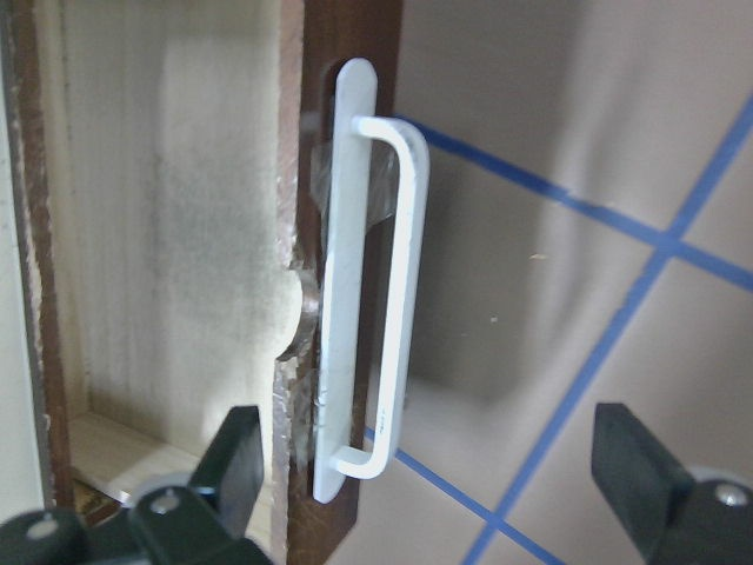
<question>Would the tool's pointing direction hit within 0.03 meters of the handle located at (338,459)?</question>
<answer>Nope.</answer>
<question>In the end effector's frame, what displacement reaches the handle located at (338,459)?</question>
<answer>Left by 0.036 meters, then down by 0.067 meters, then forward by 0.091 meters.</answer>
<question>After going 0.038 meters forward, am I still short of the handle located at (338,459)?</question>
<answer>Yep.</answer>
